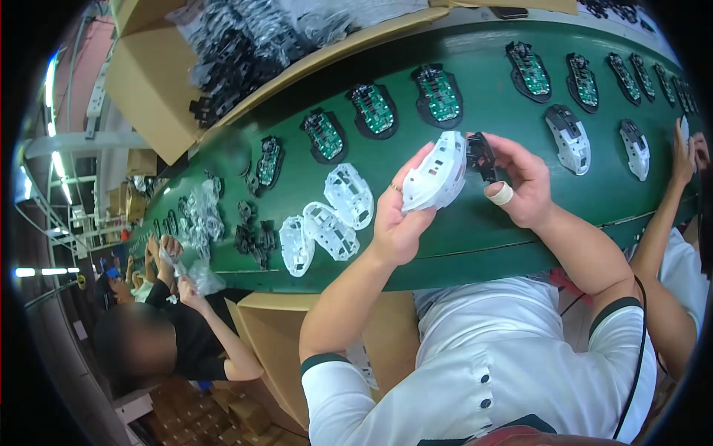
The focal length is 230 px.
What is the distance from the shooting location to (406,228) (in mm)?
236

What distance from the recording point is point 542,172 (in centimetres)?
19.5

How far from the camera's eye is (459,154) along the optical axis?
0.751 feet

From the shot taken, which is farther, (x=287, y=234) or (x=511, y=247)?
(x=287, y=234)

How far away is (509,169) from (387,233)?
0.614 ft

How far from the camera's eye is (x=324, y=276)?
45.1 centimetres

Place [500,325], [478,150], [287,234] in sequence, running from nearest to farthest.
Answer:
[478,150] < [500,325] < [287,234]

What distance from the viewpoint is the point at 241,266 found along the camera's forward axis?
0.569 m

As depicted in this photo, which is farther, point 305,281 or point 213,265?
point 213,265

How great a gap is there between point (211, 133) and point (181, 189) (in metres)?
0.343

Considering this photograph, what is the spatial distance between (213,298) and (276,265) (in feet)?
1.709

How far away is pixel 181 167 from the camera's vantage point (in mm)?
639

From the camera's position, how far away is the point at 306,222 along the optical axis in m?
0.399

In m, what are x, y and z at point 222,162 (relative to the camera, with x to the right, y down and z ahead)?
(-0.385, -0.158, 0.518)

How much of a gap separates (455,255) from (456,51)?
35.5 centimetres

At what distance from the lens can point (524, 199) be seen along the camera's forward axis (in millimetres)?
208

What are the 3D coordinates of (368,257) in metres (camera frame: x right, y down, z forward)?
(0.004, 0.046, 0.290)

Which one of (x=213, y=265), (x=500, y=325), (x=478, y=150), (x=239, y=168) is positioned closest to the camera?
(x=478, y=150)

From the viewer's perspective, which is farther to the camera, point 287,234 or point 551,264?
point 287,234

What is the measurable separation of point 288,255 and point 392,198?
27.7 cm

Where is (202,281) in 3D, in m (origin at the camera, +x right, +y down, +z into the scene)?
(-0.402, 0.149, 0.447)

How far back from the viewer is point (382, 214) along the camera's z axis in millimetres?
257

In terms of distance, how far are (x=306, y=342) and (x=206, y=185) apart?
52.7cm
